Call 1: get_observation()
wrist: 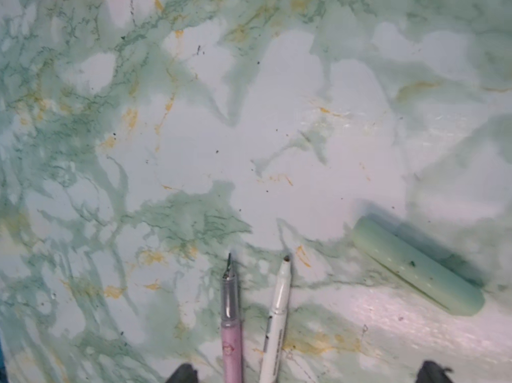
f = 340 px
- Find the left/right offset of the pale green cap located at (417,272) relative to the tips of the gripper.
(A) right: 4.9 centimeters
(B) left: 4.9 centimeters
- (A) right: 4.9 centimeters
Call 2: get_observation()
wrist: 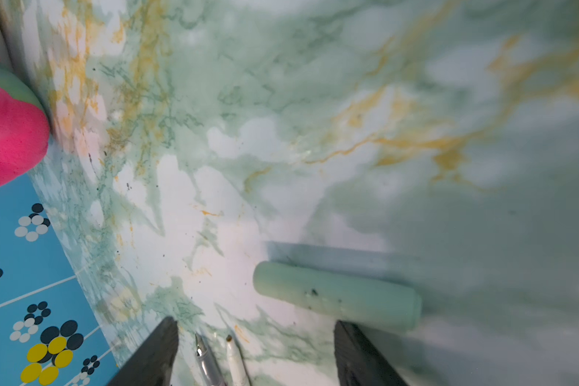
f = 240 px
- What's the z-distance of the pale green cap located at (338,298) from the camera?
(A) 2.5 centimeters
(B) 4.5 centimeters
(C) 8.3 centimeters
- (C) 8.3 centimeters
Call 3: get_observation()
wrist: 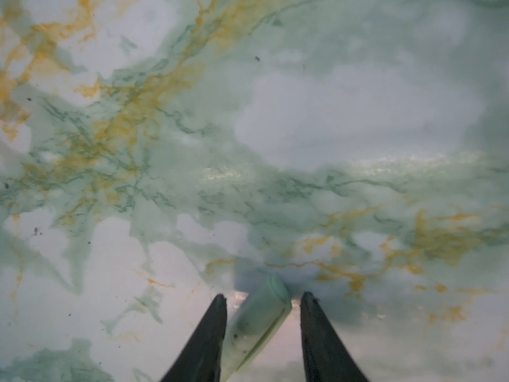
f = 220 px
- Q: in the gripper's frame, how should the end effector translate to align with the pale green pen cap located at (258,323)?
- left: 0.1 centimeters, then down: 0.3 centimeters
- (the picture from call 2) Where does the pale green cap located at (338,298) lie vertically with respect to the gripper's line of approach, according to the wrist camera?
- up: 1.9 centimeters
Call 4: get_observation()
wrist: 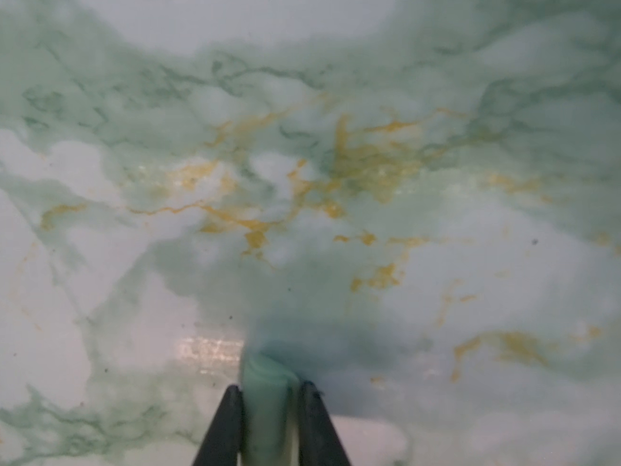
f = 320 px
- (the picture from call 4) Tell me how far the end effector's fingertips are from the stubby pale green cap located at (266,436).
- 1.0 centimeters
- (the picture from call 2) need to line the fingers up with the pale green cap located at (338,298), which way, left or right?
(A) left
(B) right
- (B) right
